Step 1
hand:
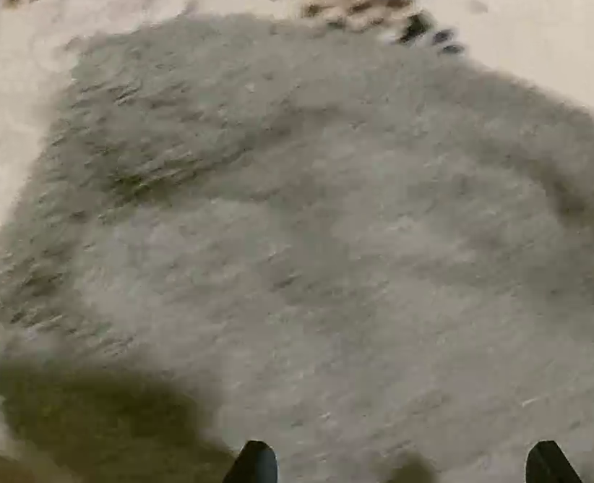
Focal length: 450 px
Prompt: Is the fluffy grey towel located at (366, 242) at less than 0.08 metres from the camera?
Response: No

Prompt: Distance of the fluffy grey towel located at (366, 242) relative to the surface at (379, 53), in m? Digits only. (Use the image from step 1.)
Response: 0.102

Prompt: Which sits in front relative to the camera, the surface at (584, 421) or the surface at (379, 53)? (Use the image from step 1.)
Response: surface at (584, 421)

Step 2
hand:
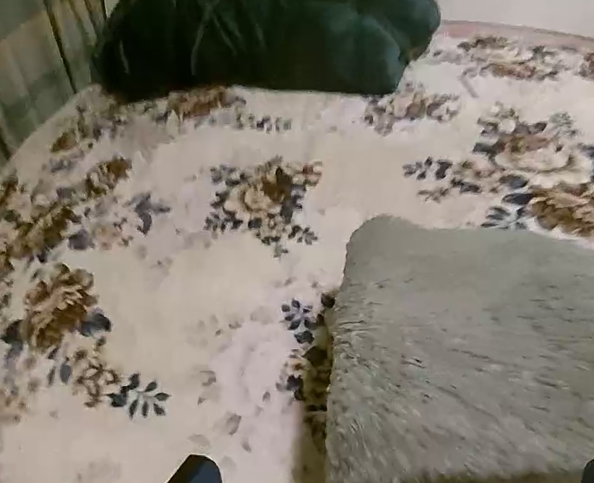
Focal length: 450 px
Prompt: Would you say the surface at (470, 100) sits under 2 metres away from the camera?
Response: Yes

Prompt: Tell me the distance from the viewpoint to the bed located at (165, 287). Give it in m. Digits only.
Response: 0.590

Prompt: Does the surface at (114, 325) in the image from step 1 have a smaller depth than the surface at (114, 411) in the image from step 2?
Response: Yes

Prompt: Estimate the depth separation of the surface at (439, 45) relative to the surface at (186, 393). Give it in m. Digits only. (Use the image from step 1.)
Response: 0.054

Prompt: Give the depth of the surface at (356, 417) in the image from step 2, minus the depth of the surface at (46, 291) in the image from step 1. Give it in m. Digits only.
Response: 0.068

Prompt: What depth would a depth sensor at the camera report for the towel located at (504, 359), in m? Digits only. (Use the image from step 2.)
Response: 0.268

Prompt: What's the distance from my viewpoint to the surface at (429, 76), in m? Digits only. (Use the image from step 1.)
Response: 0.207

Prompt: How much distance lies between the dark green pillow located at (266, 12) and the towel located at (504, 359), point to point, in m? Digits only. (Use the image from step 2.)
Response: 0.931

